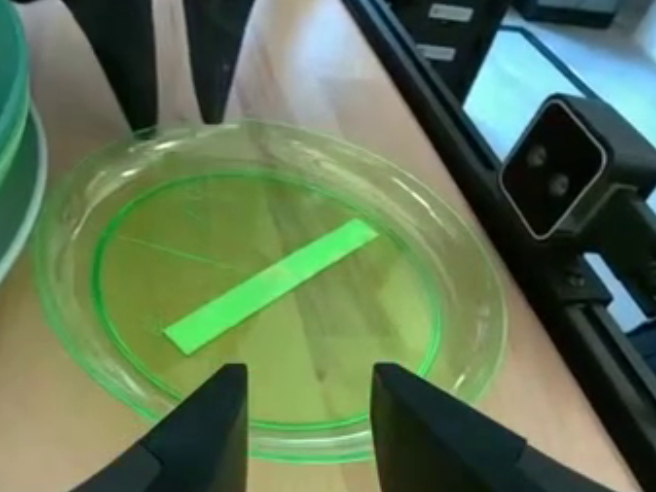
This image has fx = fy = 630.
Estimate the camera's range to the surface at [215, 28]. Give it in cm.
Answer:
roughly 23.3 centimetres
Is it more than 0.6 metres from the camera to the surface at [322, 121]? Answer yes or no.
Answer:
no
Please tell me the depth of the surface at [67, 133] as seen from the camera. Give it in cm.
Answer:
roughly 25.0 centimetres
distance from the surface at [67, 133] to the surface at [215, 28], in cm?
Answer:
roughly 7.5 centimetres
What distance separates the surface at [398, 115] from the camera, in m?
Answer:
roughly 0.333 metres
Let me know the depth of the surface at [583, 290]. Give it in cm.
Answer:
roughly 24.6 centimetres
